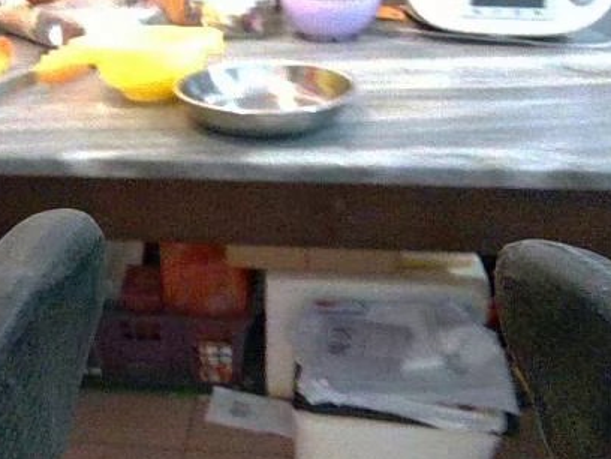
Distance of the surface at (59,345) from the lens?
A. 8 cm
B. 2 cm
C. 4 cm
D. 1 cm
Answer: A.
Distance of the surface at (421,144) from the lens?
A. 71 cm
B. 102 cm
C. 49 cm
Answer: C.
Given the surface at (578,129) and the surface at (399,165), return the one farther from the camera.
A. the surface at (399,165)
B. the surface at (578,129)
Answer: B.
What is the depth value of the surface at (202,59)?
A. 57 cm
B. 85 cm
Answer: A.
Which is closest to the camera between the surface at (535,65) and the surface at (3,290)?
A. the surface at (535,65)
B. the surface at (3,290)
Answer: B.
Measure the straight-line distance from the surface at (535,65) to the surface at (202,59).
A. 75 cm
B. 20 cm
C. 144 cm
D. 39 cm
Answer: D.
